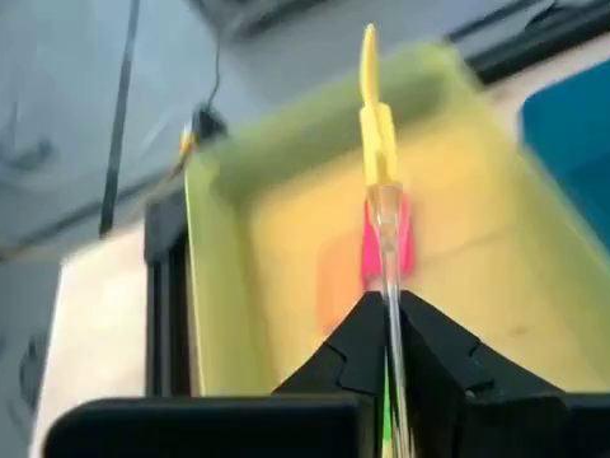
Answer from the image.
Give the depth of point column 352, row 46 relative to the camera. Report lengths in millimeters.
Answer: The range from the camera to point column 352, row 46 is 1779 mm.
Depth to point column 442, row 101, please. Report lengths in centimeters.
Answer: Along the camera's viewing axis, point column 442, row 101 is 28.0 cm out.
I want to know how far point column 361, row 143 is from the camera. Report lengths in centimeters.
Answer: In camera coordinates, point column 361, row 143 has a depth of 31.6 cm.
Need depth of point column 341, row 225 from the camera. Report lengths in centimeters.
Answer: In this image, the depth of point column 341, row 225 is roughly 29.5 cm.
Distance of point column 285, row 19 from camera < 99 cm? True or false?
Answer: False
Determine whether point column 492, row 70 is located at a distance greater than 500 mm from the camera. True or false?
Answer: False
